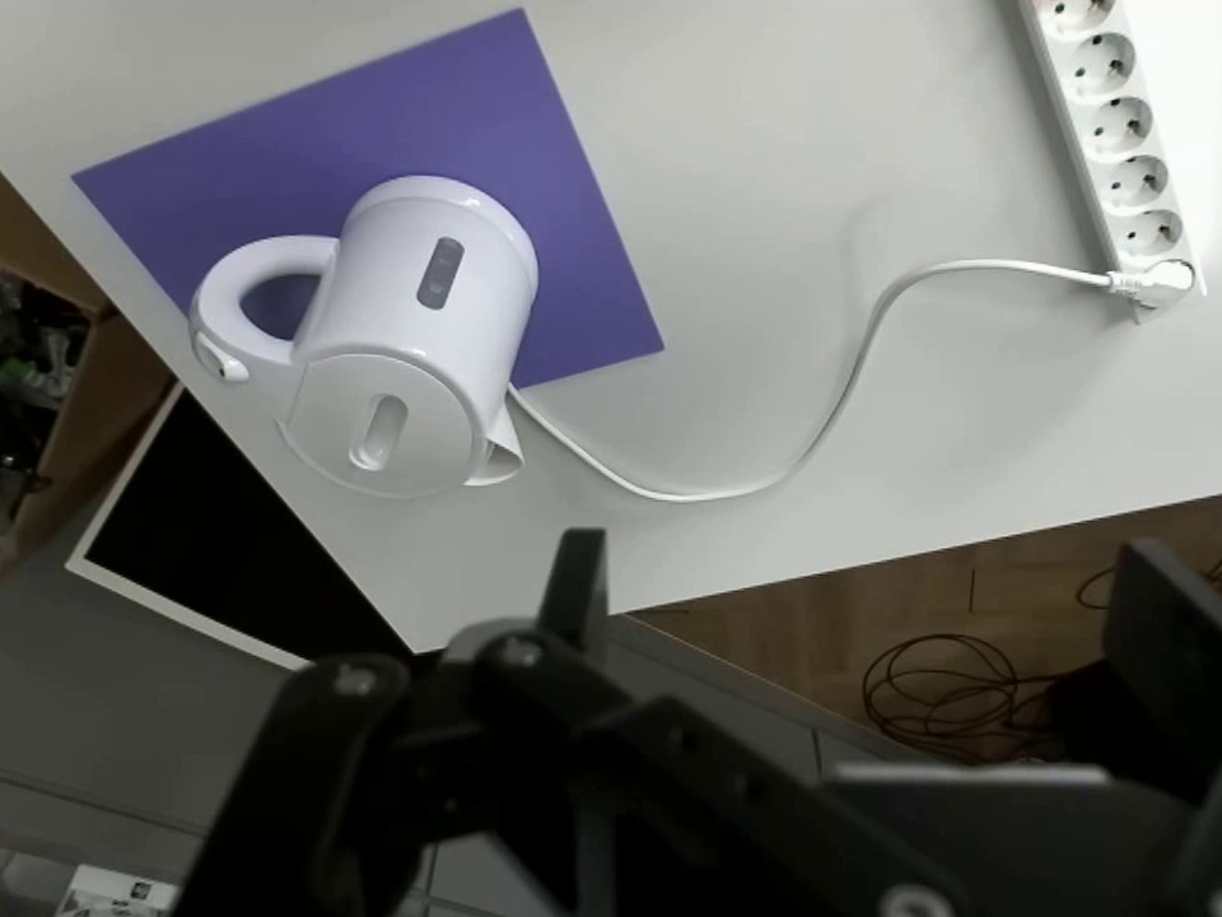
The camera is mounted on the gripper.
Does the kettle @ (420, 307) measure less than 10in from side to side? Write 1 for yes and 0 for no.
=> 1
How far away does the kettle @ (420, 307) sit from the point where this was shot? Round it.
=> Roughly 0.52m.
